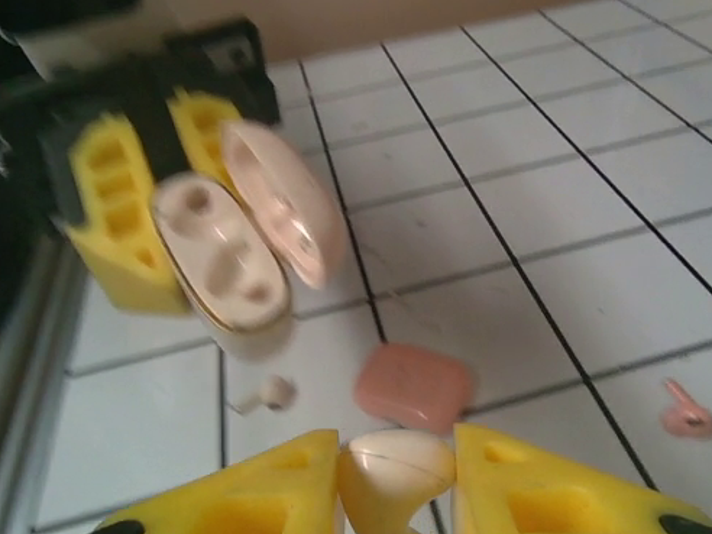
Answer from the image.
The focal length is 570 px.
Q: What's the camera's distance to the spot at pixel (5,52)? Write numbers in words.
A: Twenty-eight centimetres
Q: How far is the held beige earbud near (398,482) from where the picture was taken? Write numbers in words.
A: Eight centimetres
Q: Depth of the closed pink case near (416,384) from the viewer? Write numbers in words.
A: Thirty centimetres
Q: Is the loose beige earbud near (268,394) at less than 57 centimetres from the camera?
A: Yes
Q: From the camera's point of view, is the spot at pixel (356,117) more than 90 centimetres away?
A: No
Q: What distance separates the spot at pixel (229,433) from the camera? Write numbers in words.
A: Thirty-two centimetres
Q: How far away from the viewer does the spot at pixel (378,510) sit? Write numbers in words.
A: Nine centimetres
